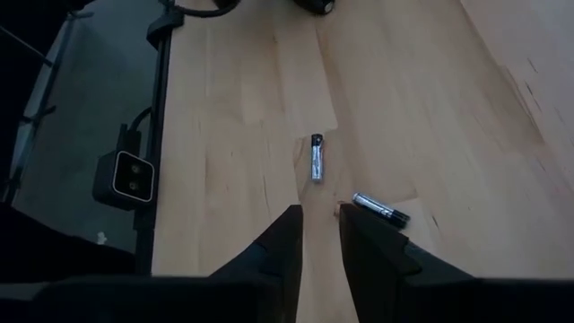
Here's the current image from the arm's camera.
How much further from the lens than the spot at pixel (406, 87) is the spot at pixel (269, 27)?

9.0 centimeters.

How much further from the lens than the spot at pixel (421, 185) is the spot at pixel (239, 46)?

13.1 centimeters.

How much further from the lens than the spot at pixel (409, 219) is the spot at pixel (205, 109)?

11.6 centimeters.

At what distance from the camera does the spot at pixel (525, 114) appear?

21.6 centimeters.

